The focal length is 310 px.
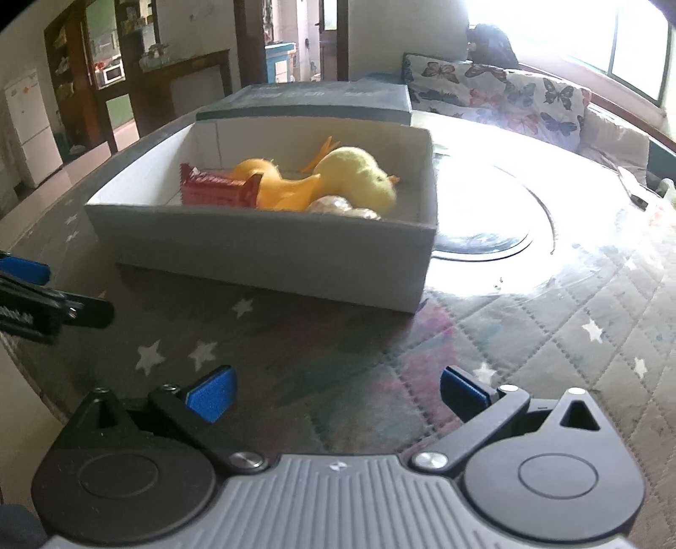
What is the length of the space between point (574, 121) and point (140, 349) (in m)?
2.109

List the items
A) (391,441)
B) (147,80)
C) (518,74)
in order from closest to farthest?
(391,441)
(518,74)
(147,80)

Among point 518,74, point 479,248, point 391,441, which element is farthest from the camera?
point 518,74

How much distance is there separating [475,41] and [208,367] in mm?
2076

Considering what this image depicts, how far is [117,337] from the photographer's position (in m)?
0.192

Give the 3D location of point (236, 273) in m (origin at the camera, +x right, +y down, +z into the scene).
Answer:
(-0.072, -0.011, 0.214)

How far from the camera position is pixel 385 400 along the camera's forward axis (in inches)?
6.51

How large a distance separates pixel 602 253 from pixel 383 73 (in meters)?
1.835

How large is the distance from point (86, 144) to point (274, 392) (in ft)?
14.082

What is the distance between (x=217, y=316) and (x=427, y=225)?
0.488ft

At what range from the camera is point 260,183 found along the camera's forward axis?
0.741 feet

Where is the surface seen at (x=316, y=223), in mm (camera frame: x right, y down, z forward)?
(-12, -35, 166)

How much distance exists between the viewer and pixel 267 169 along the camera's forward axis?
0.249 m

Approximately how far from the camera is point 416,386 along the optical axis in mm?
171

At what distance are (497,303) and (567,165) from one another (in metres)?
0.432

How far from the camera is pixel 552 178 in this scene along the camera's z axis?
0.376 metres

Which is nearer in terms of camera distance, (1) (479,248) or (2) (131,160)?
(1) (479,248)

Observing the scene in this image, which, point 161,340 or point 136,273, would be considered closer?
point 161,340

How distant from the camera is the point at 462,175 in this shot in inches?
14.01

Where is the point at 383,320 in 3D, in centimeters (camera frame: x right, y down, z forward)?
(2.9, 2.0, 20.4)

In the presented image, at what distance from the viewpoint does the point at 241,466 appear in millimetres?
54

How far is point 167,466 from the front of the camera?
0.163ft
